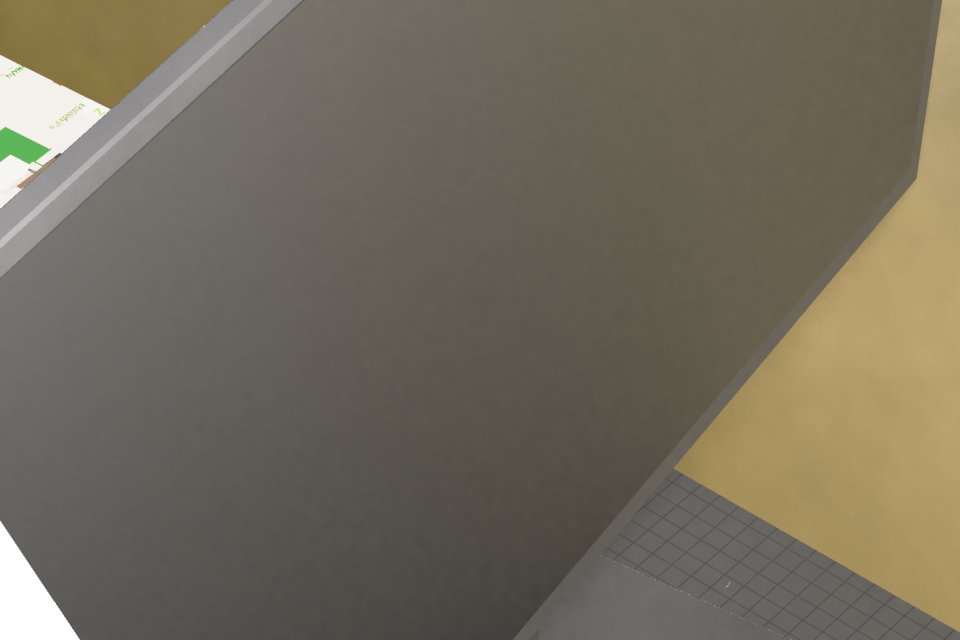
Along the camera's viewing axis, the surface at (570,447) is 1.26 m out.
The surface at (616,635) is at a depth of 1.39 m.
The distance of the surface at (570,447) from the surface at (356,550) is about 0.14 m.
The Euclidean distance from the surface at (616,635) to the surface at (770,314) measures 0.12 m.
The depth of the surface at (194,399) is 1.01 m.
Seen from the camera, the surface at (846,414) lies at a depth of 1.59 m.
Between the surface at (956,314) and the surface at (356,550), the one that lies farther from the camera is the surface at (956,314).
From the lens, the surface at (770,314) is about 1.38 m away.
